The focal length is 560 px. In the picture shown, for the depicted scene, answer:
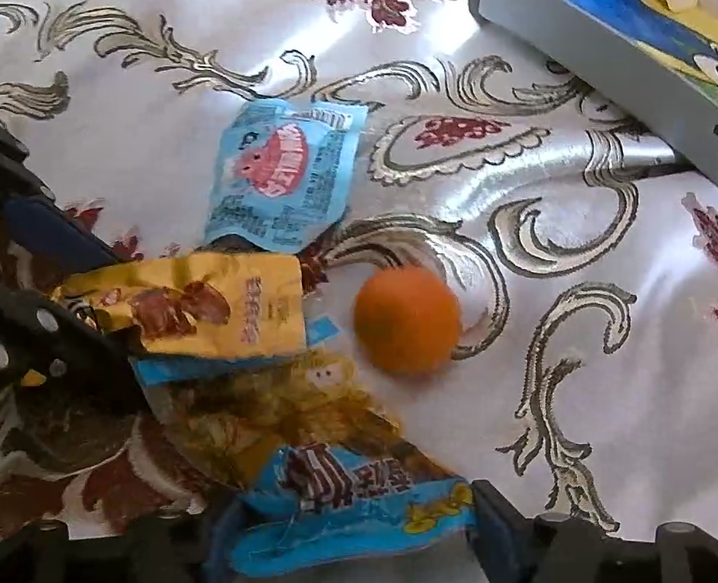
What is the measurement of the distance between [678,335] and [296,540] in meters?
0.156

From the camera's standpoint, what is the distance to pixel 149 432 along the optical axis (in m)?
0.158

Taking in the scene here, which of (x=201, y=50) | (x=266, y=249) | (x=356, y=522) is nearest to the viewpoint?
(x=356, y=522)

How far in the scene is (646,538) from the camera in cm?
16.1

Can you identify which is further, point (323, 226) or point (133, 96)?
point (133, 96)

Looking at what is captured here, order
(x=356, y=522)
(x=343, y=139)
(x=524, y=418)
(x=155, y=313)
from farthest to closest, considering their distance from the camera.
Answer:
(x=343, y=139) > (x=524, y=418) > (x=155, y=313) > (x=356, y=522)

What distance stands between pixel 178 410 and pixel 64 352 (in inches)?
1.43

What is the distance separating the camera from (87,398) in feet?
0.508

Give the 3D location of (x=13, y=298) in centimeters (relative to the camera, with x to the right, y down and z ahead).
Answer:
(-8.2, 0.0, 11.7)

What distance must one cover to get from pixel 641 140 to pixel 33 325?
25.2cm

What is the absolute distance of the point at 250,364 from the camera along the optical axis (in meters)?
0.163

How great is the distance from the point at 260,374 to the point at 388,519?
0.064 m

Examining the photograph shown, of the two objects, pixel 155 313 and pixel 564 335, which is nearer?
pixel 155 313

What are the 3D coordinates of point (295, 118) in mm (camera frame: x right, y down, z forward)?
(-29, -82, 257)

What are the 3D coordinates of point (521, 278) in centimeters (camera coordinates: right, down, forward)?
(6.0, -0.6, 20.6)

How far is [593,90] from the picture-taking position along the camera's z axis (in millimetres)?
279

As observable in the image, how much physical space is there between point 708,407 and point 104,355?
199mm

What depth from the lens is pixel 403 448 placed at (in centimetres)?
13.8

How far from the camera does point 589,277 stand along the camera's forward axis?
0.660 ft

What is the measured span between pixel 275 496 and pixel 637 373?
138 mm

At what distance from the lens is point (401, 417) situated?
0.191m

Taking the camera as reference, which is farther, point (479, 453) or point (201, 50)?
point (201, 50)

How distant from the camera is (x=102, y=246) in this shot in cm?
19.3
